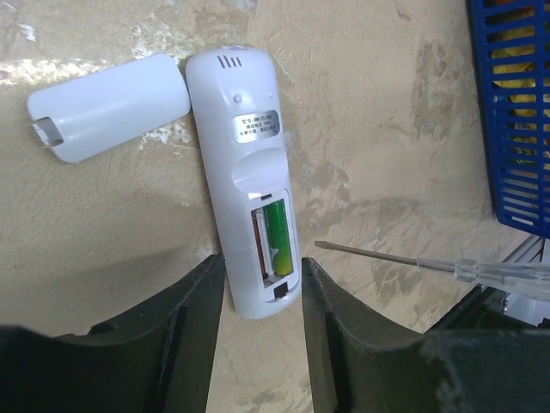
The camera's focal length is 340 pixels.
> How far left/right must the TCP travel to sit in line with the green battery (millimeters)?
6 millimeters to the right
> The green battery — depth (millimeters)?
175 millimeters
